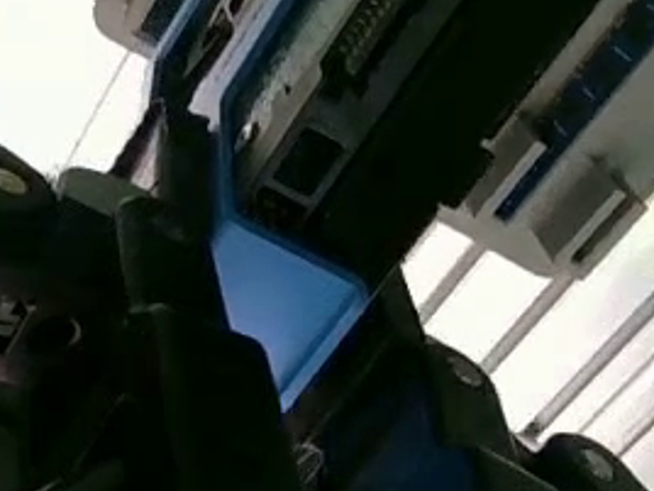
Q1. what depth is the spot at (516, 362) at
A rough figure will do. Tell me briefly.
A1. From where the picture was taken, the spot at (516, 362) is about 42 cm away.

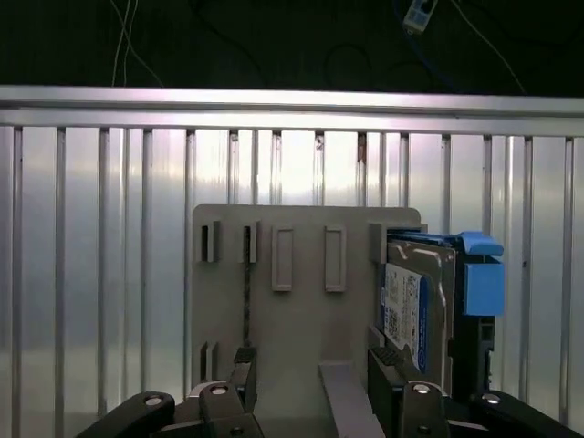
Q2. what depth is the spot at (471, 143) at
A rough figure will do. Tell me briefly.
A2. From where the picture was taken, the spot at (471, 143) is about 34 cm away.

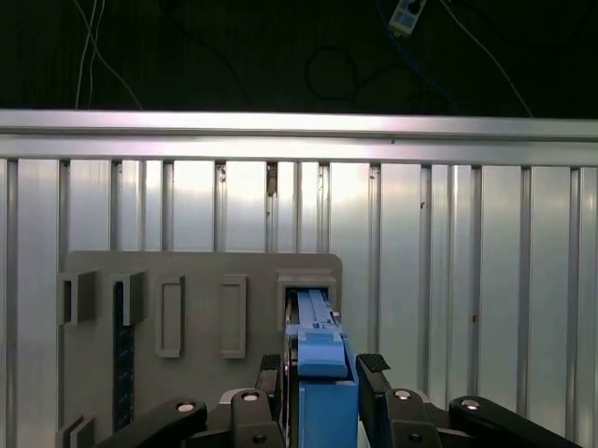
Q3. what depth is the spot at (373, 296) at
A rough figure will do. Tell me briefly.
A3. From where the picture was taken, the spot at (373, 296) is about 29 cm away.

